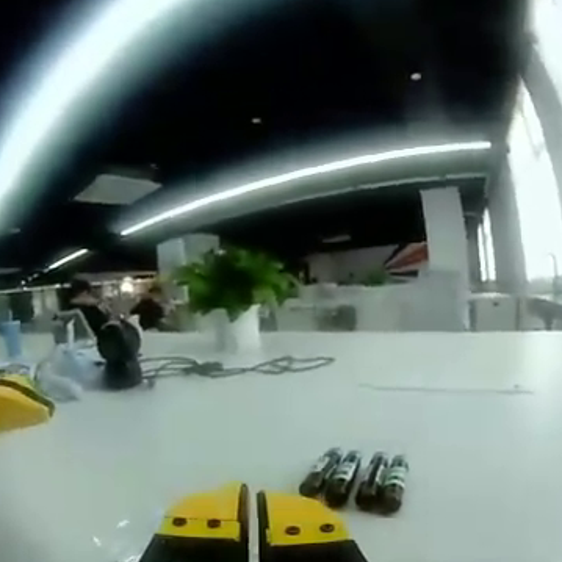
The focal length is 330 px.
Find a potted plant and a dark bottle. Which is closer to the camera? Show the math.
Potted plant: at (234, 279), depth ~ 91.9 cm
Dark bottle: at (313, 482), depth ~ 24.5 cm
Comparison: 24.5 < 91.9
Closer to the camera: dark bottle
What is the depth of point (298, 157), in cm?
388.8
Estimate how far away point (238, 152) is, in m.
3.684
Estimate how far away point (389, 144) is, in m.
3.521
